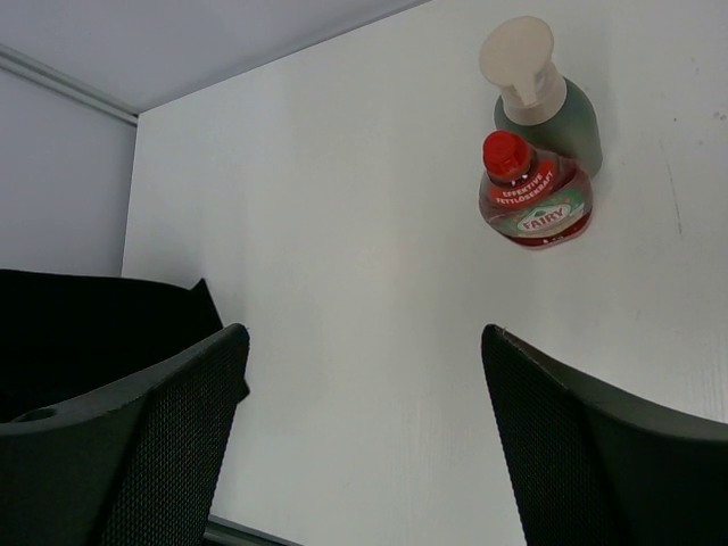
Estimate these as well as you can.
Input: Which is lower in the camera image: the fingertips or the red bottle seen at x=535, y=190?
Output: the fingertips
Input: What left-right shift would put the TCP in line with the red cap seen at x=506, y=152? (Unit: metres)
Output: 0.090 right
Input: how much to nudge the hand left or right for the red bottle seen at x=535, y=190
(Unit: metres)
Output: 0.120 right
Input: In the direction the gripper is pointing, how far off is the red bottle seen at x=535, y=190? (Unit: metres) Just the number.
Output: 0.165
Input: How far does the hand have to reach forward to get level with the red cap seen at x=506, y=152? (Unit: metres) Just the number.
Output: 0.159
